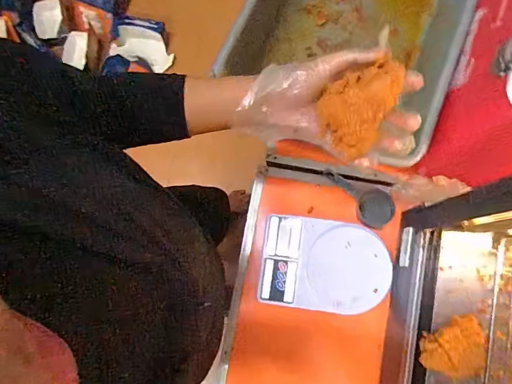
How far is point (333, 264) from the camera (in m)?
0.65
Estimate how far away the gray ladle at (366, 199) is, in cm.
68.5
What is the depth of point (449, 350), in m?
0.48
